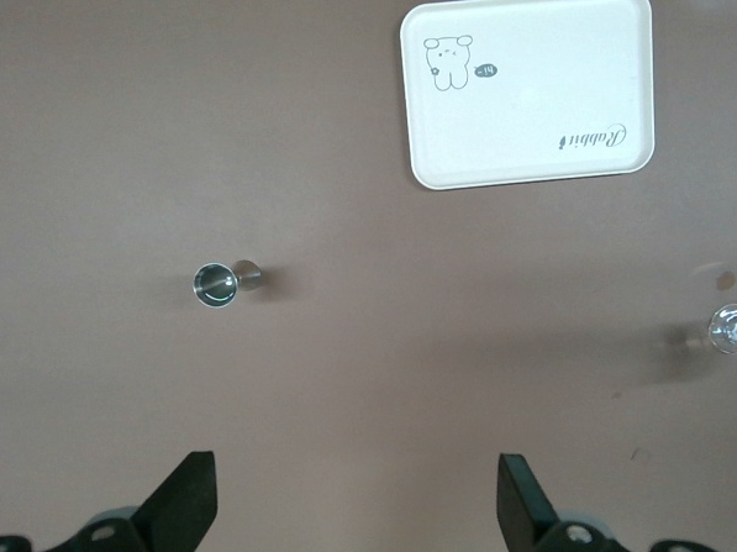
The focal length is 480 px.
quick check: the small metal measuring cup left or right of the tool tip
left
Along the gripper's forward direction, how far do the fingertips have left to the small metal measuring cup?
35.9 cm
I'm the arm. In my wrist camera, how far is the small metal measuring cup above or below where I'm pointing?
up: 4.9 cm
